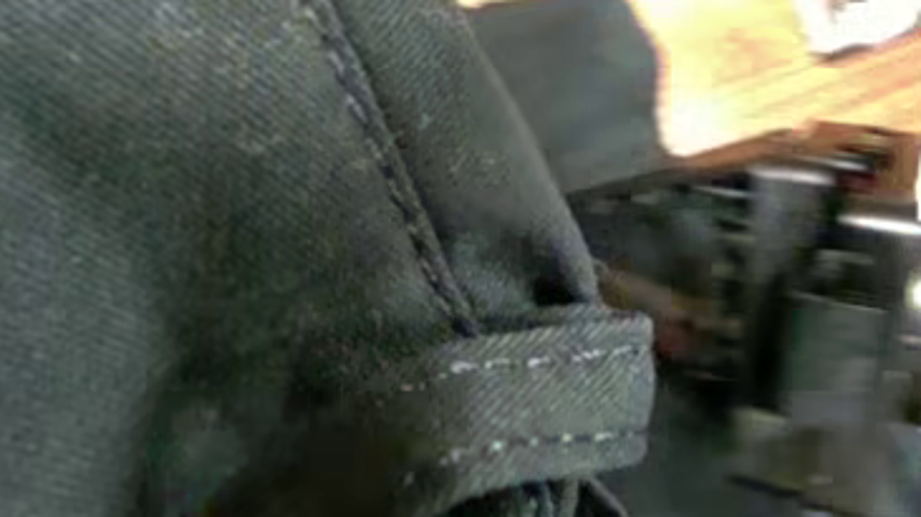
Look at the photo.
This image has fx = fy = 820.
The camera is 8 in above the table.
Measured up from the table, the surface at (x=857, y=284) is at 4 in.
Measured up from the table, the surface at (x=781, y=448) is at 3 in.
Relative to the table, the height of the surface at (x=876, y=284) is 4 in.
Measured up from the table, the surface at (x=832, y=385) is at 3 in.
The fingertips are 4 in off the table.
